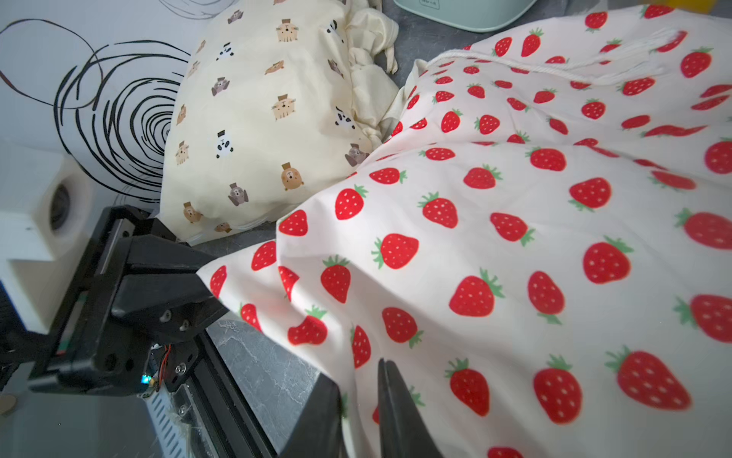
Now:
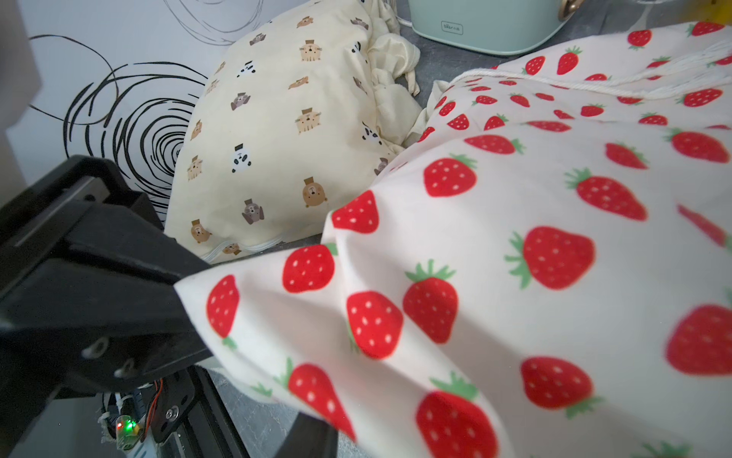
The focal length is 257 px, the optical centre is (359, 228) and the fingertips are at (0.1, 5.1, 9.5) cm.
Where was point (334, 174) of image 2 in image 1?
[308, 160]
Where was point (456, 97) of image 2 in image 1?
[421, 90]
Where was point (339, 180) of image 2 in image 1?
[312, 166]
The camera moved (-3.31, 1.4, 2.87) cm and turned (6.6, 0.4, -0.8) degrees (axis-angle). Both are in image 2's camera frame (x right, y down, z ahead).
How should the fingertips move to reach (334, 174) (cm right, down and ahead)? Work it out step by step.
Match in image 1: (308, 160)
Lens distortion: small
With the camera's turn undone = (308, 160) rotated by (-6.6, -0.4, 0.8) degrees = (308, 190)
Disparity in x = 308 - 334 = -26 px
Pixels from centre = 308 - 359 = -51 px
Depth = (focal length * move right - pixels from centre * move ahead) / disparity = (257 * (-3.31) - (-51) * 2.87) / (-26) = (-850.67 - (-146.37)) / (-26) = -704.3 / (-26) = 27.1 cm
Right of the camera: about -2.7 cm
Down from the camera: about -5.2 cm
Offset = (right, down, depth) - fingertips = (-2.7, -5.2, 27.1) - (0.1, 5.1, 9.5) = (-2.8, -10.3, 17.6) cm
Between the fingers? no
